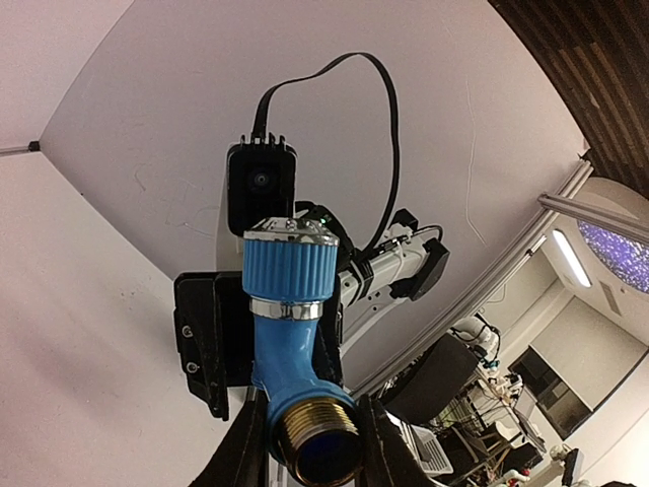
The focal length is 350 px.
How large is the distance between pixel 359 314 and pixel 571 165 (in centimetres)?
68.9

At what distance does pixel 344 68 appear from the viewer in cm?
64.9

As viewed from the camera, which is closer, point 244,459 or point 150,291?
point 244,459

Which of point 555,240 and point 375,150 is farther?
point 555,240

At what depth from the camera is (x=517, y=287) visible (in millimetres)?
4533

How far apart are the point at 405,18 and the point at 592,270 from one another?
438.1 centimetres

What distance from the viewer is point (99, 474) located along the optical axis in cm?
27.9

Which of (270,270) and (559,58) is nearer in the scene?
(270,270)

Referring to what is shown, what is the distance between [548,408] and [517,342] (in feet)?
3.782

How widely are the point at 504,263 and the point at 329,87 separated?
579 mm

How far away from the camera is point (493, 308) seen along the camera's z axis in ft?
15.141

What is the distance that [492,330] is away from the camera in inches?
76.24

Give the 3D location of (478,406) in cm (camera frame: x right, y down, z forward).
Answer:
(150.4, 156.4, 270.3)

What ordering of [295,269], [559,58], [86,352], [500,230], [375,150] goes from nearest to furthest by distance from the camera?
[295,269] < [86,352] < [375,150] < [500,230] < [559,58]

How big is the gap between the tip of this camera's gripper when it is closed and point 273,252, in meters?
0.054

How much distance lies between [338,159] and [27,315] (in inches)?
24.59

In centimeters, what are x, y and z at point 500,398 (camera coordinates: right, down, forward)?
(154.0, 134.0, 238.9)

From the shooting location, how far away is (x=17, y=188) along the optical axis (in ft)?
1.608

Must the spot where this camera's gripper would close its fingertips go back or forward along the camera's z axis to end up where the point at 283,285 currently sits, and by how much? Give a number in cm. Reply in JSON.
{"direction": "forward", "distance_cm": 2.5}

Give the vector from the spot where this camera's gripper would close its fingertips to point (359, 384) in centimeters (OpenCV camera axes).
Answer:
(11.4, 33.3, 75.6)

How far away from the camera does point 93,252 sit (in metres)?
0.575

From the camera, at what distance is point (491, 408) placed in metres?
2.515

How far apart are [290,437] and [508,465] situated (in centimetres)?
453.6

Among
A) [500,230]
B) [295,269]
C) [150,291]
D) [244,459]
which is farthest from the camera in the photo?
[500,230]

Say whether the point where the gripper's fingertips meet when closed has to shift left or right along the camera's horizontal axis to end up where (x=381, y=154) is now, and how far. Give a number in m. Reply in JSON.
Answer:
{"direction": "right", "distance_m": 0.137}

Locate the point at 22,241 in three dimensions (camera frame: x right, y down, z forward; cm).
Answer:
(-48.6, 0.7, 43.0)

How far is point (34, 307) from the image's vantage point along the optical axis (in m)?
0.375
